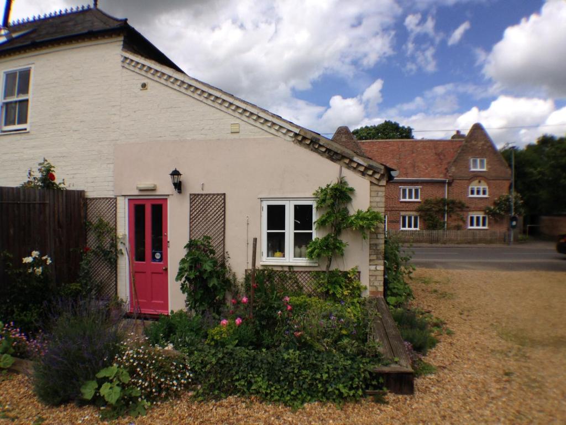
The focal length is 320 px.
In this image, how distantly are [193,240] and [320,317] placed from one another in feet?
10.3

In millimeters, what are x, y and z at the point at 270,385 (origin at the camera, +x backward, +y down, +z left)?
(-4109, 2237, 168)

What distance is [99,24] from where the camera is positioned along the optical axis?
7.75m

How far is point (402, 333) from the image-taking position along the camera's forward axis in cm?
562

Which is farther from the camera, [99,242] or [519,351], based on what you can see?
[99,242]

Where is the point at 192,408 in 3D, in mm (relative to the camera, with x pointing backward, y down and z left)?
(-3861, 2377, 1103)

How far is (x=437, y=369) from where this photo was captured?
4.84 meters

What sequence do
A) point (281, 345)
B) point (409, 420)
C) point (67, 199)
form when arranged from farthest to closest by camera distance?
point (67, 199), point (281, 345), point (409, 420)

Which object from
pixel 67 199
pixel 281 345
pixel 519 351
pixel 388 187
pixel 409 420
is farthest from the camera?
pixel 388 187

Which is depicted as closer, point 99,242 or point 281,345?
point 281,345

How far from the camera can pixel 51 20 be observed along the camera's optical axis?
29.6 feet

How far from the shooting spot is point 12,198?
20.5 feet

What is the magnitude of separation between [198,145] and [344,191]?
133 inches

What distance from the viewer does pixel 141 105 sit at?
24.2ft

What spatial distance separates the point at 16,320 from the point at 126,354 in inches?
110

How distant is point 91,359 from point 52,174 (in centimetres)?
507

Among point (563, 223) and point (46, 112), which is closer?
point (46, 112)

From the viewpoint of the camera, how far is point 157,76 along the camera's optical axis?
7219mm

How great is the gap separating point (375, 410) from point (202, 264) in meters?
3.92

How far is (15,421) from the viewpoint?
12.0 feet

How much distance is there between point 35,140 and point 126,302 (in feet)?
15.7

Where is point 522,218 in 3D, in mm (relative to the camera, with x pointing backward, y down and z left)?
(-32562, 650, -24460)

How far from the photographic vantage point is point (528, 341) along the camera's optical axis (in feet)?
19.6
